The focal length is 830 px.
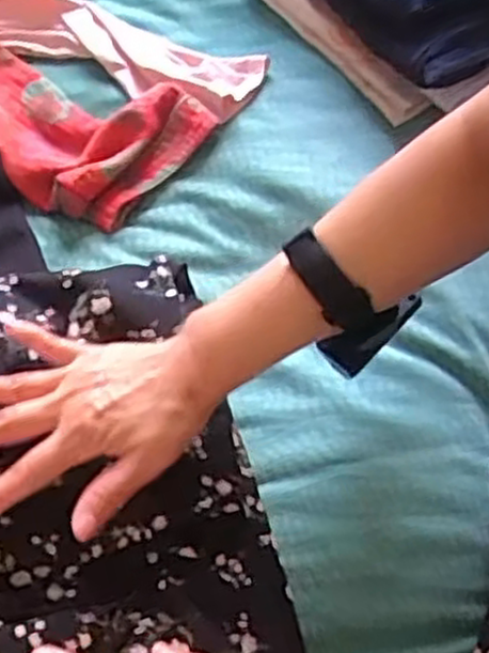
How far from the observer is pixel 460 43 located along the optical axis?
0.644 metres

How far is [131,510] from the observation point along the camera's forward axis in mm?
504

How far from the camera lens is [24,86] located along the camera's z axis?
74.3 cm

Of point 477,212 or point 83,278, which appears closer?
point 477,212

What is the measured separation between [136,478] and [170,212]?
10.15 inches

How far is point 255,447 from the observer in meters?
0.566

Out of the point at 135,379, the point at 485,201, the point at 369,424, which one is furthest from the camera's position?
the point at 369,424

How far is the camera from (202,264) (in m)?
0.644

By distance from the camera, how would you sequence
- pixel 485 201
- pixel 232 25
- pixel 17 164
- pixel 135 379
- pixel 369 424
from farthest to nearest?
1. pixel 232 25
2. pixel 17 164
3. pixel 369 424
4. pixel 135 379
5. pixel 485 201

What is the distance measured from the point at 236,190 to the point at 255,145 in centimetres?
4.8

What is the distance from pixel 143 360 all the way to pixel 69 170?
22.2cm

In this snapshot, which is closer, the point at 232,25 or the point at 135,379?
the point at 135,379

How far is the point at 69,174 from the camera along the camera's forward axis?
65.3 cm

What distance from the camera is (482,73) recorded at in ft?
2.140

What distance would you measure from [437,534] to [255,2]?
52.8 centimetres

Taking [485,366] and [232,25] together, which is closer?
[485,366]

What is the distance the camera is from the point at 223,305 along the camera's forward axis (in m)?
0.502

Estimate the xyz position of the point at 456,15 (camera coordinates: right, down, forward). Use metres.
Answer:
(0.169, -0.248, 0.644)

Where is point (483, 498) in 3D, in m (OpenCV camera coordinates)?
(0.161, 0.115, 0.561)

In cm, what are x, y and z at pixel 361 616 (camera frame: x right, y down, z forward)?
(7.3, 17.9, 52.5)

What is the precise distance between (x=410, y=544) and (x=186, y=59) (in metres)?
0.468

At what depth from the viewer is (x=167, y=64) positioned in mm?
751
